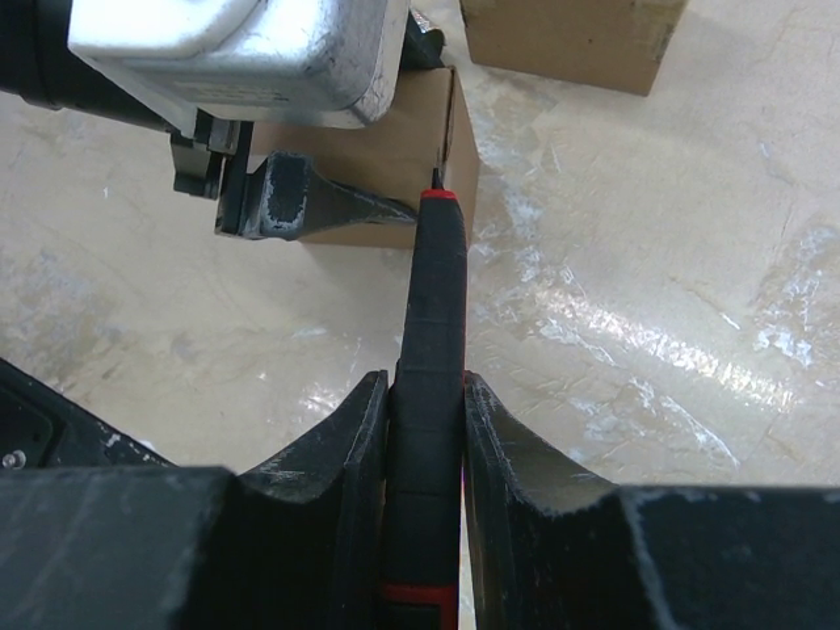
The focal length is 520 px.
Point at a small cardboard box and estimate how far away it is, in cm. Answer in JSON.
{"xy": [596, 42], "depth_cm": 27.0}
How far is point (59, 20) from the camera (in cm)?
12.6
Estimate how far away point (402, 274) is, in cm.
32.0
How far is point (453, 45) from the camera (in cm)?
33.1
